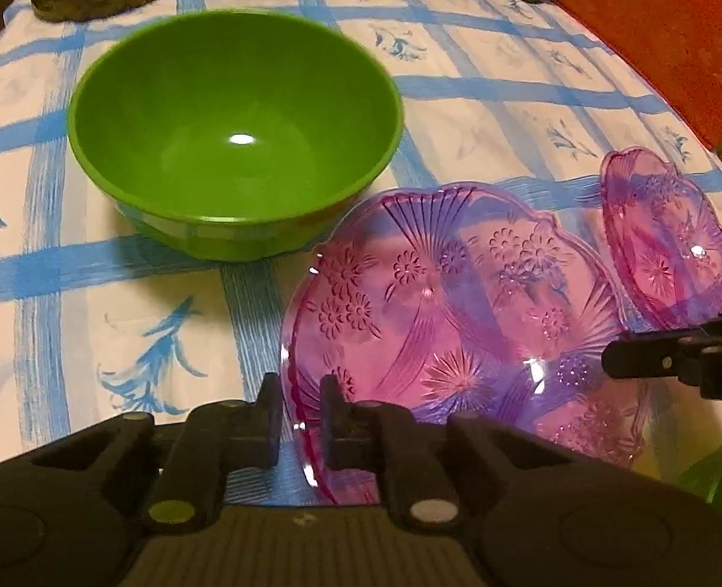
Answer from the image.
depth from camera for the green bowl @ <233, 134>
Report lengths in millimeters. about 238 mm
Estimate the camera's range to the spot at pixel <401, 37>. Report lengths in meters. about 0.355 m
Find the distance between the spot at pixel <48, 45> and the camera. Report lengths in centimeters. about 27.0 cm
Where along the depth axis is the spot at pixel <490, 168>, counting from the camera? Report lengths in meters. about 0.298 m
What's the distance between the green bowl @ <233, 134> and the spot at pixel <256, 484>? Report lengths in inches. about 7.4 in
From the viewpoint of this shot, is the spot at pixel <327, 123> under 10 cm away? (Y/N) N
